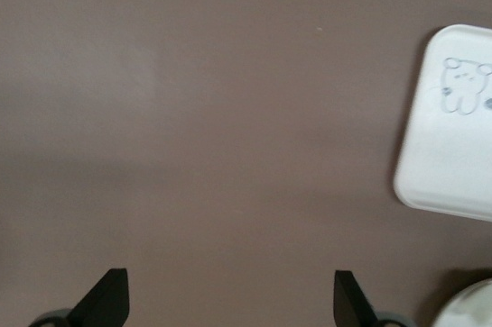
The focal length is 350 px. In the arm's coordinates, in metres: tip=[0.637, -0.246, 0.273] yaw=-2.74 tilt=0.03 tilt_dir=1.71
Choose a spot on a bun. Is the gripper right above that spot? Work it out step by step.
Bun: pixel (488, 297)
Where the gripper would land: (246, 181)
Offset right in the picture ≈ 0.307 m
Offset up in the picture ≈ -0.157 m
Picture right, in the arm's axes = (cos(yaw), sin(yaw)) = (cos(-2.74), sin(-2.74)) = (-0.920, -0.391)
Picture up, in the arm's axes = (-sin(yaw), cos(yaw)) = (0.391, -0.920)
Move = offset right × picture right + offset up × picture up = 0.307 × (-0.920, -0.391) + (-0.157) × (0.391, -0.920) = (-0.344, 0.024) m
Goal = tip + move = (0.637, -0.246) + (-0.344, 0.024) = (0.293, -0.222) m
Distance to move = √((-0.344)² + 0.024²) = 0.345 m
Lined up (within 0.02 m)? 0.345 ≥ 0.02, so no
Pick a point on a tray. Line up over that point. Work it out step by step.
Tray: pixel (477, 128)
Where the gripper would land: (246, 181)
Offset right in the picture ≈ 0.283 m
Offset up in the picture ≈ 0.061 m
Picture right, in the arm's axes = (cos(yaw), sin(yaw)) = (cos(-2.74), sin(-2.74)) = (-0.920, -0.391)
Picture up, in the arm's axes = (-sin(yaw), cos(yaw)) = (0.391, -0.920)
Move = offset right × picture right + offset up × picture up = 0.283 × (-0.920, -0.391) + 0.061 × (0.391, -0.920) = (-0.237, -0.167) m
Goal = tip + move = (0.637, -0.246) + (-0.237, -0.167) = (0.400, -0.413) m
Distance to move = √((-0.237)² + (-0.167)²) = 0.290 m
Lined up to begin with (within 0.02 m)? 0.290 ≥ 0.02, so no
